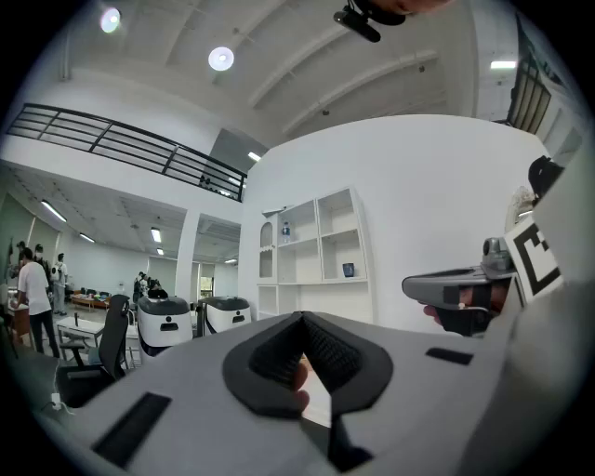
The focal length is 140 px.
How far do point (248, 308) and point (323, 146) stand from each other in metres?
2.195

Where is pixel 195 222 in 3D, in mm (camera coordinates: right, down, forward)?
(-1655, -258, 1949)

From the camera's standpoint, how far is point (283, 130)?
155.53 inches

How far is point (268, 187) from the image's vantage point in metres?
2.120

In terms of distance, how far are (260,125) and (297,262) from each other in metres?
4.314

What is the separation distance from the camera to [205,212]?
2.102 m

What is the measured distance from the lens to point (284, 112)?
3467mm

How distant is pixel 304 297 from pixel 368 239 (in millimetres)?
773

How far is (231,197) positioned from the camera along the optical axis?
264.9 cm

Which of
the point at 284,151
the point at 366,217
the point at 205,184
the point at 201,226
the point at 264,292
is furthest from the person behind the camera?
the point at 201,226

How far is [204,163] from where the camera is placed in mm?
2410

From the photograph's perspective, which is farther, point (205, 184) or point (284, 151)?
point (205, 184)

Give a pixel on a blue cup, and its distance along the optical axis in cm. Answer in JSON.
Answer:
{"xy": [348, 271], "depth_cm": 86.8}

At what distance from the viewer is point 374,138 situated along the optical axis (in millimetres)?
1067

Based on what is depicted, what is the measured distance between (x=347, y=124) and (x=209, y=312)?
2.698m

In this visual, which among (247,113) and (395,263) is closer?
(395,263)

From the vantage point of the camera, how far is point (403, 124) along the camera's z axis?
2.888ft

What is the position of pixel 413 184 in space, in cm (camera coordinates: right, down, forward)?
(83.4, -39.6, 81.8)
